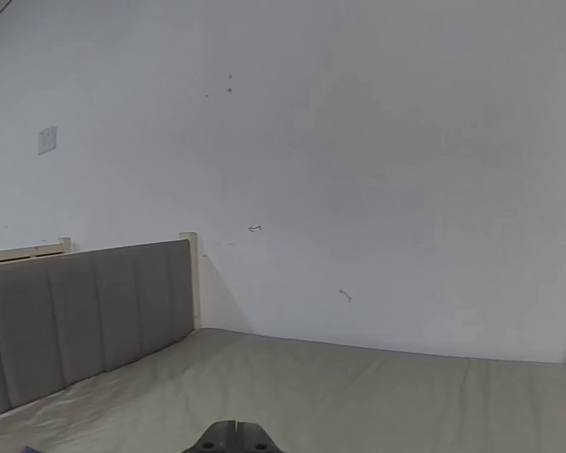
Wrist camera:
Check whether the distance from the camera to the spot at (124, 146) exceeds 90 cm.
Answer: Yes
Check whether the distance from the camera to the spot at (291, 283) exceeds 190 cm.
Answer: No
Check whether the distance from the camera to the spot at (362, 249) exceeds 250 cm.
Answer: No
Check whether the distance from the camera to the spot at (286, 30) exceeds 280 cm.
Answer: No
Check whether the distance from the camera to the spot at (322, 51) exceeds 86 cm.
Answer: Yes
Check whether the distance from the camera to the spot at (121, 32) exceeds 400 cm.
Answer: No
